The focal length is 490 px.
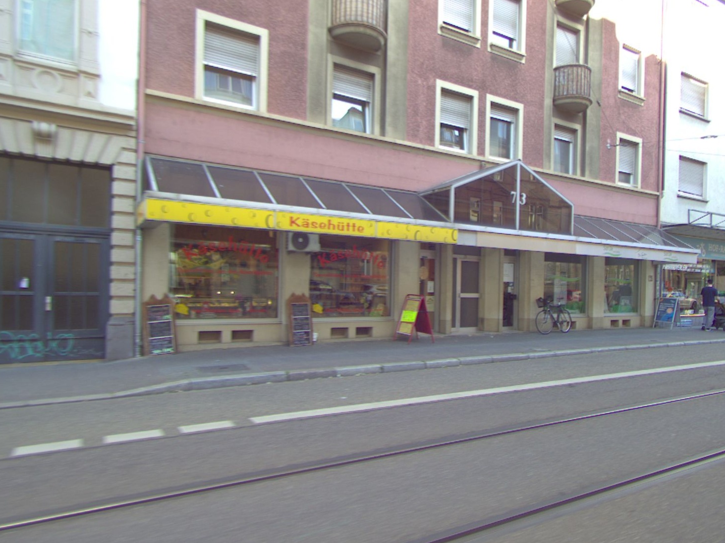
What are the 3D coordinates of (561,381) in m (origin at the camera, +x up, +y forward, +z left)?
(-1.65, 7.55, -3.10)

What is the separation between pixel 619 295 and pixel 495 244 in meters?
9.73

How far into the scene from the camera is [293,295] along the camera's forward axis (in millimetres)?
11111

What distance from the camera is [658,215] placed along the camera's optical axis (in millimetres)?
18688

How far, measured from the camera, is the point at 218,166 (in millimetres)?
10274

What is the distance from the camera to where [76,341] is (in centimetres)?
922

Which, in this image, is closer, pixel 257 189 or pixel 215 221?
pixel 215 221

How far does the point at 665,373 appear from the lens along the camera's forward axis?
8331 mm

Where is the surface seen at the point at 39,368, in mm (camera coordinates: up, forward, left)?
(-1545, 8122, 5371)

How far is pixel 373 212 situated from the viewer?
1044 cm

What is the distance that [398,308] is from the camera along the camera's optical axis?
41.3 ft

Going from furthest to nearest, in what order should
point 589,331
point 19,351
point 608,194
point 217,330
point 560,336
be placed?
point 608,194 > point 589,331 > point 560,336 > point 217,330 > point 19,351

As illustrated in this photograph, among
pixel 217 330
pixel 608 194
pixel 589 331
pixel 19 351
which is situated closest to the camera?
pixel 19 351

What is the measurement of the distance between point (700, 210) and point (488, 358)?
1597 centimetres

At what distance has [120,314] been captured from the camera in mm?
9281

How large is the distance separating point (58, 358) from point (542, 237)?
1156 centimetres

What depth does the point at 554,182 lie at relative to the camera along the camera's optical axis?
15.7 meters

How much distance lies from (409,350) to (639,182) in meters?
13.1

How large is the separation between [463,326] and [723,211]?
1492 cm

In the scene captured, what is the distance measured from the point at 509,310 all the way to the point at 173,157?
10.6 metres

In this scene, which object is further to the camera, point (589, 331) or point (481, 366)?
point (589, 331)

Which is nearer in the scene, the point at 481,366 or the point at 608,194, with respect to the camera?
the point at 481,366

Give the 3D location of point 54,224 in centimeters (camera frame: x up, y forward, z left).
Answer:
(81, 897, 563)
